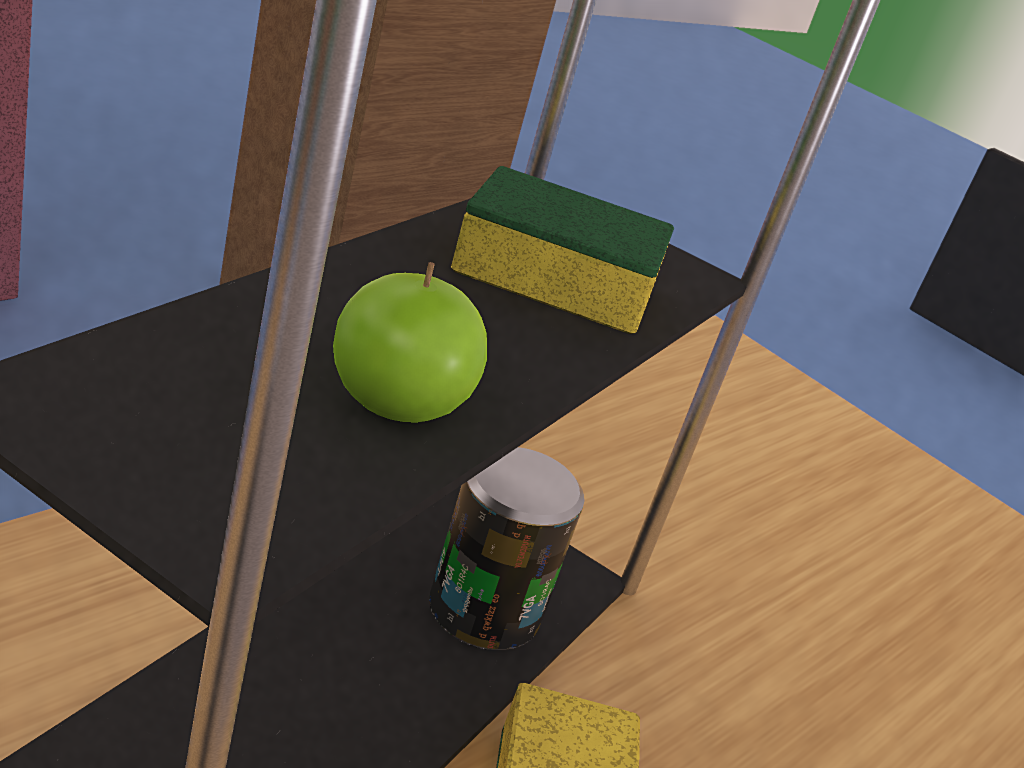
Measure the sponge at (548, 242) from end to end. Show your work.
True size: about 10.3 cm
Endpoints: (466, 213), (655, 280)
Apparent size = sqrt((655 - 466)^2 + (280 - 213)^2) = 201 px
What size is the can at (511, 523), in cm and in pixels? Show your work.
True size: about 12.6 cm
Endpoints: (468, 644), (538, 452)
Apparent size = sqrt((538 - 468)^2 + (644 - 452)^2) = 204 px
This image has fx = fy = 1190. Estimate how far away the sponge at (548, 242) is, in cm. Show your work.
Depth = focal length * true size / apparent size = 1190 * 10.3 / 201 = 61.0 cm
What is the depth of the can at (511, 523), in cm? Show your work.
Depth = focal length * true size / apparent size = 1190 * 12.6 / 204 = 73.5 cm
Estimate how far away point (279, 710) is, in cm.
66.4
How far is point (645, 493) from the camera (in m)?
0.949
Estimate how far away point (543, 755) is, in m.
0.640
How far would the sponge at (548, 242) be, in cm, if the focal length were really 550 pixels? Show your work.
Depth = focal length * true size / apparent size = 550 * 10.3 / 201 = 28.2 cm
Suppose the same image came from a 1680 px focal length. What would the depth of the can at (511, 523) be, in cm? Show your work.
Depth = focal length * true size / apparent size = 1680 * 12.6 / 204 = 103.8 cm
